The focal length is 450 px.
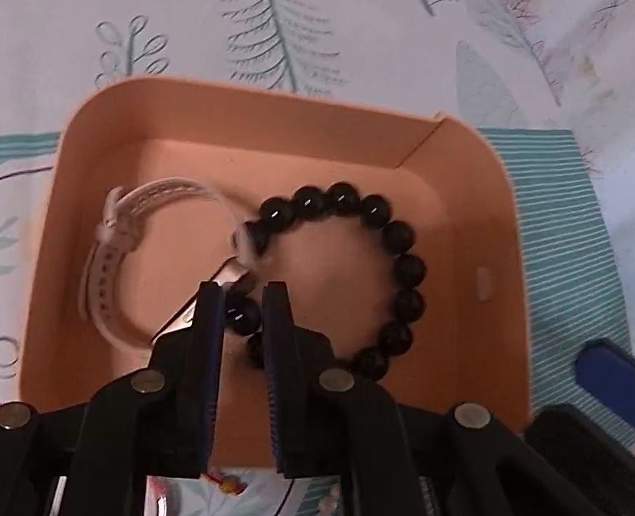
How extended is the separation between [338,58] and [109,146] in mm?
135

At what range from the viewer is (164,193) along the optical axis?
0.167m

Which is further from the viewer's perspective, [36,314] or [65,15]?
[65,15]

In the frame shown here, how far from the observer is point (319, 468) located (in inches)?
2.89

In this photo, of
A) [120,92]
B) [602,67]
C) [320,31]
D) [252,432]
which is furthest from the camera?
[602,67]

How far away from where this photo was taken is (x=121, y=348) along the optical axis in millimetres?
148

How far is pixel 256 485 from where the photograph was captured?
0.162 metres

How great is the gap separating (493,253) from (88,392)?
0.565ft

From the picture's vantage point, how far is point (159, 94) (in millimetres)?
148

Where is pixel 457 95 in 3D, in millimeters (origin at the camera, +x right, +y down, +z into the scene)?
(88, -95, 250)

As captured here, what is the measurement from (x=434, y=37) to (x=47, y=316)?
0.268 metres

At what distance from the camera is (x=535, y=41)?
437mm

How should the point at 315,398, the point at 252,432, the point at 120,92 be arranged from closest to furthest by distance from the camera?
1. the point at 315,398
2. the point at 120,92
3. the point at 252,432

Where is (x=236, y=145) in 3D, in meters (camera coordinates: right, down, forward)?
(-0.035, -0.049, 0.186)

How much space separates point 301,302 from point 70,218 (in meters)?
0.096

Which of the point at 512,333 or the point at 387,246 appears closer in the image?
the point at 512,333

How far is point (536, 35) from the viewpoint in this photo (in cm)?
43.2

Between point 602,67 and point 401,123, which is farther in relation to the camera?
point 602,67

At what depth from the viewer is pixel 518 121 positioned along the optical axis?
26.4 cm

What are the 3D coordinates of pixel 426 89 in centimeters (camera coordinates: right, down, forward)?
(6.7, -9.5, 24.2)

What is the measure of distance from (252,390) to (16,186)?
0.130 metres

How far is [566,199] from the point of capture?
0.261 meters

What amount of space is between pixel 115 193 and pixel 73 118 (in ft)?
0.109
